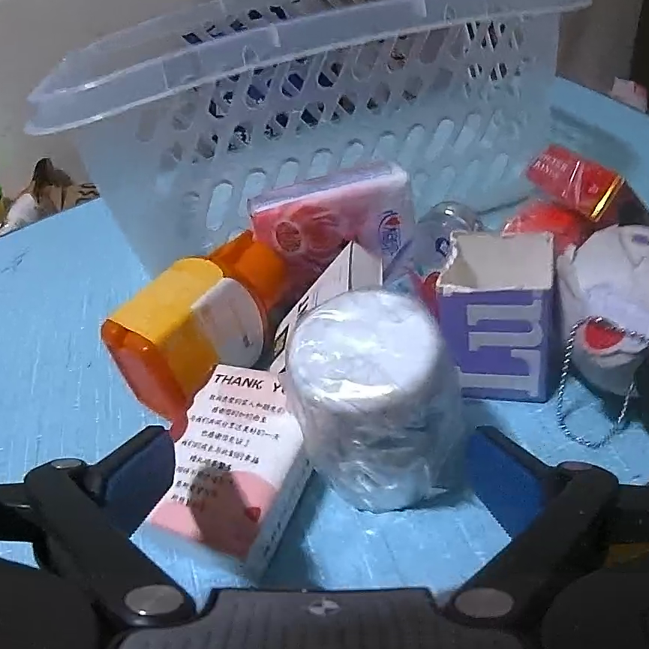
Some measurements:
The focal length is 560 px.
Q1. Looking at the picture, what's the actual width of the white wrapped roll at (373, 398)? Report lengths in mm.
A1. 43

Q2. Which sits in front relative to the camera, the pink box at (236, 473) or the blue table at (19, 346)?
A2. pink box

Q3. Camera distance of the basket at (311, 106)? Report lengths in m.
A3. 0.226

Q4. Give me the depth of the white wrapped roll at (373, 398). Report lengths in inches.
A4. 5.0

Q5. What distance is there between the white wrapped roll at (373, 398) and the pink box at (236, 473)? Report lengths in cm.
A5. 5.9

